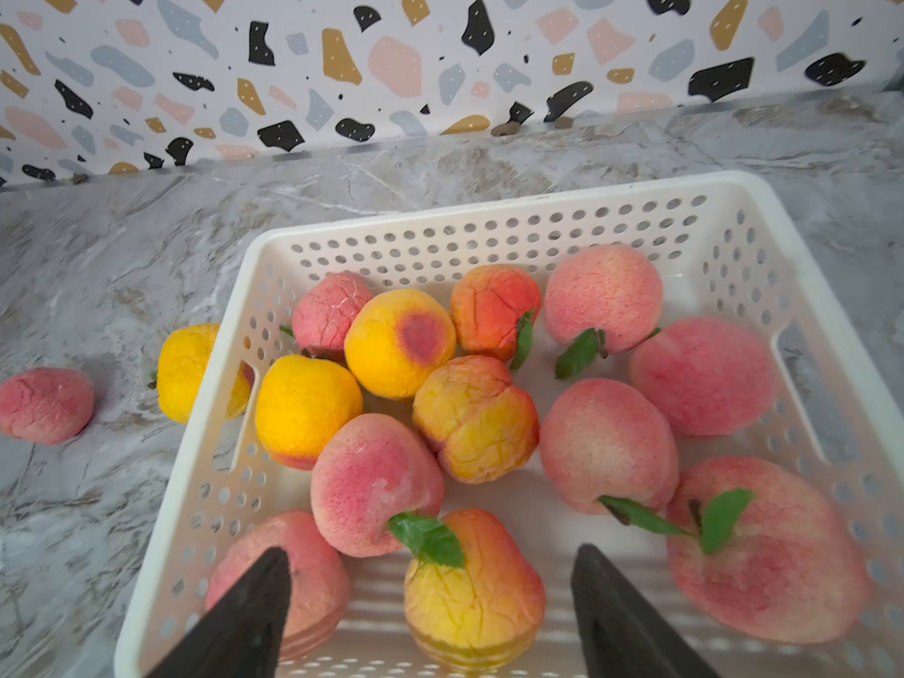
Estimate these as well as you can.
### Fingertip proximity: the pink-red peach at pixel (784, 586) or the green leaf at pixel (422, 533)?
the green leaf

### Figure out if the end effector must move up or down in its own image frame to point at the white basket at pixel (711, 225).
up

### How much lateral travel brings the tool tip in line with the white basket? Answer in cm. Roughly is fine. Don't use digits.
eighteen centimetres to the right

